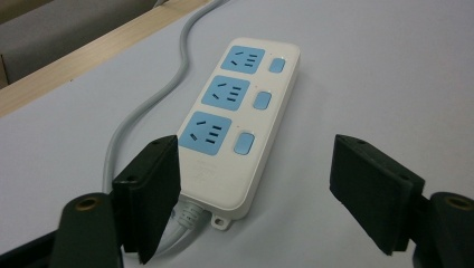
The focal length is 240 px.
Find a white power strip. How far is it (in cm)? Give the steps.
Position in the image: (229, 127)
Endpoints: (189, 113), (271, 142)
Apparent size = √((271 − 189)² + (142 − 113)²) = 87 px
True size ≈ 7.1 cm
Depth = focal length × true size ÷ apparent size = 240 × 7.1 ÷ 87 = 19.6 cm
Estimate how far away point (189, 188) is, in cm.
16.7
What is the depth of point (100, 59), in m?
0.335
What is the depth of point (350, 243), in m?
0.161
